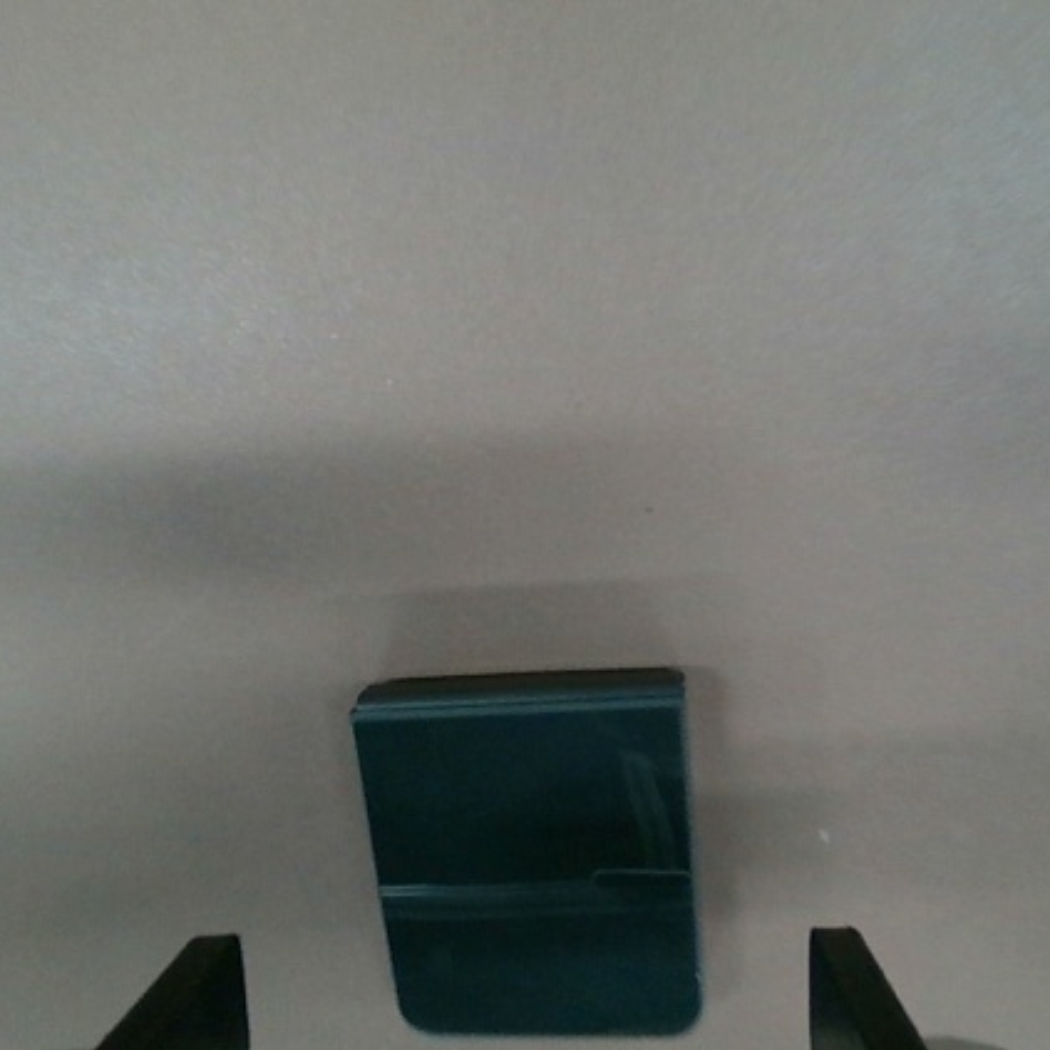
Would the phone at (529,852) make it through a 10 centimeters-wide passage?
yes
